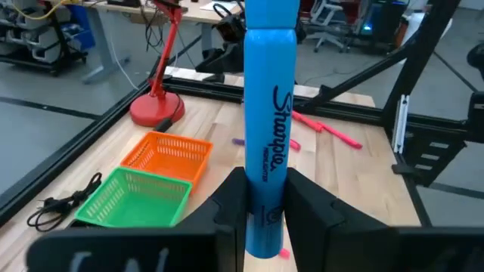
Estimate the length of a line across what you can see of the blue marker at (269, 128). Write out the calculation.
Physical span ≈ 1.5 cm
Opposite edges: (245, 127), (289, 129)
Span in pixels = √((289 - 245)² + (129 - 127)²) = 44 px
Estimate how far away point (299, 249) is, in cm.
8.1
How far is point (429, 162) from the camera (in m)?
0.725
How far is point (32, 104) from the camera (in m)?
2.183
